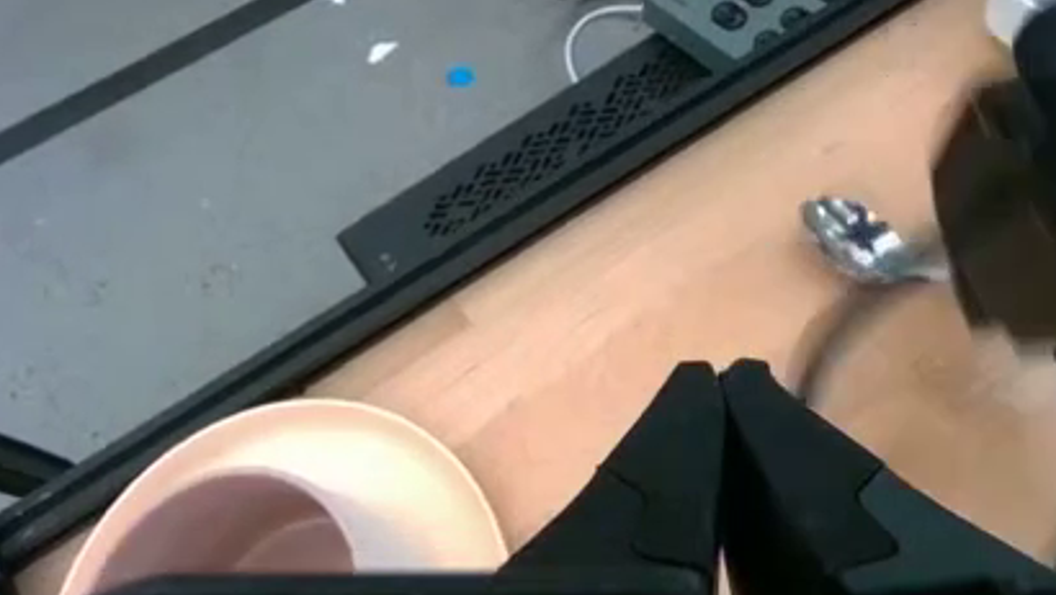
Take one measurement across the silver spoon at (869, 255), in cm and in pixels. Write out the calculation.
Physical size ≈ 3.2 cm
Endpoints: (859, 282), (884, 222)
Size in the image = sqrt((884 - 859)^2 + (282 - 222)^2) = 65 px
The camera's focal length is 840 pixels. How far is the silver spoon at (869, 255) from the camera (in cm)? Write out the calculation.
Depth = focal length * physical size / size in the image = 840 * 3.2 / 65 = 41.4 cm
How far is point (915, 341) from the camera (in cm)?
39.2
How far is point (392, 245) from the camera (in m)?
0.734
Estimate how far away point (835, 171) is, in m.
0.430
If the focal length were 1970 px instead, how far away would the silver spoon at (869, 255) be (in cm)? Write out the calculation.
Depth = focal length * physical size / size in the image = 1970 * 3.2 / 65 = 97.0 cm
